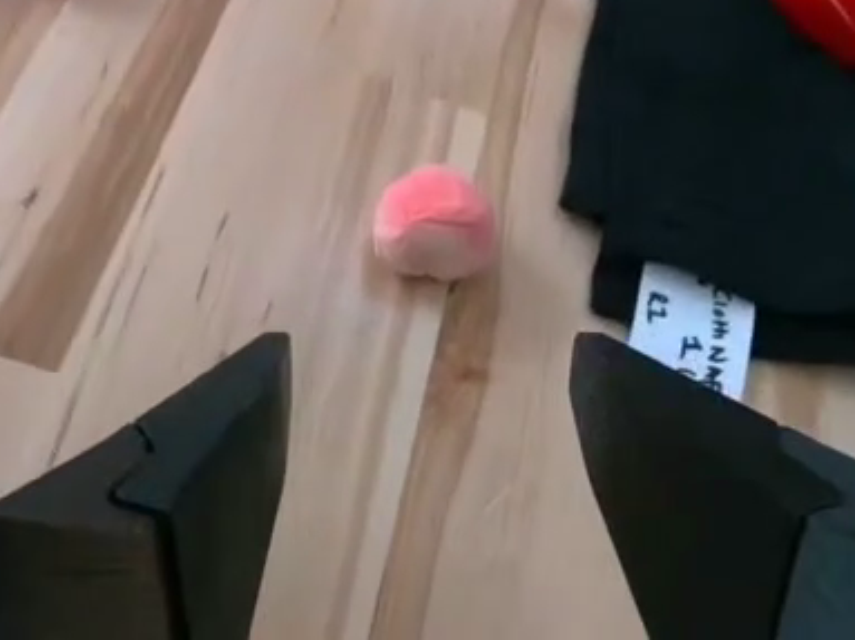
If we only count the gripper's forward direction, how far is the pink ball at (x=431, y=212) from the fingertips? Tell me briefly. Answer: 73 millimetres more.
